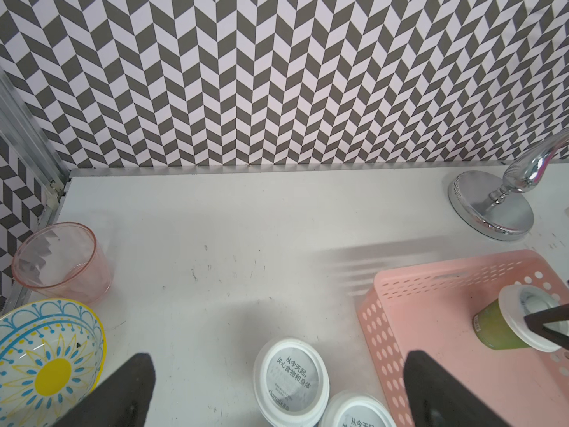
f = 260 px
What's the image-vertical offset of the yogurt lid at pixel (353, 410) from the gripper's line in the wrist camera (m)? Move 0.170 m down.
I'm trying to aim at the patterned bowl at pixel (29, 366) — tell me the sideways and up/down shift. Measure in m. Go 0.238 m to the left and 0.170 m down.
Fingertips to the basket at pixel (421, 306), what's the distance (m)? The basket is 0.368 m away.
Compute the lateral displacement of the yogurt lid at pixel (353, 410) from the center of the fingertips. Measure in m. Probably 0.083 m to the right.
How much further along its pointing direction must the tool tip go to reach the level of the patterned bowl (m)? Something like 0.108 m.
The gripper must shift which way to line up with the cup at pixel (53, 247), left or right? Left.
How far is the cup at pixel (53, 247) in front of your fingers, counting only the direction they point (m)? Estimated 0.198 m.
Along the approach direction, how far is the yogurt lid at pixel (353, 410) past the fingertips (m)? Something like 0.069 m.
